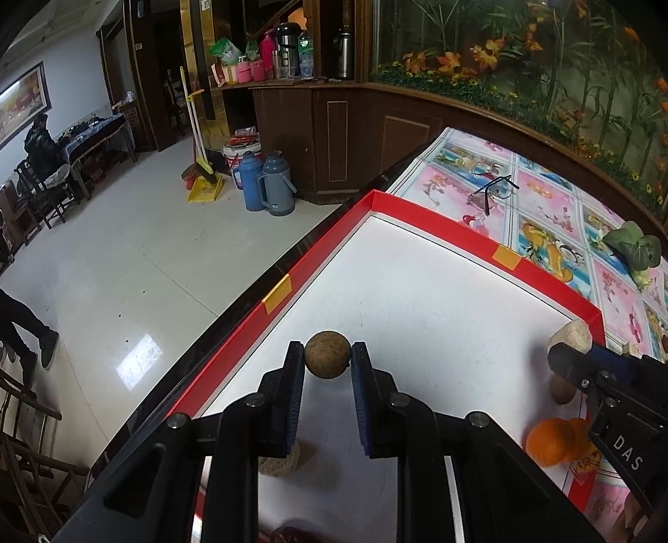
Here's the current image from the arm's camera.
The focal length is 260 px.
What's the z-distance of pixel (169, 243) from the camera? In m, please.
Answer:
It's 1.372 meters away.
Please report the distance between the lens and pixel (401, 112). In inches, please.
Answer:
It's about 41.5 inches away.
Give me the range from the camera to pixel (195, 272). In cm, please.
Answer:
Estimated at 122.3 centimeters.
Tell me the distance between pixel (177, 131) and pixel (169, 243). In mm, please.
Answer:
Approximately 2439 millimeters.
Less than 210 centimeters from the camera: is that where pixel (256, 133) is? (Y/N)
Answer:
Y.
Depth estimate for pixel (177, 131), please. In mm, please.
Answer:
2726 millimeters from the camera.
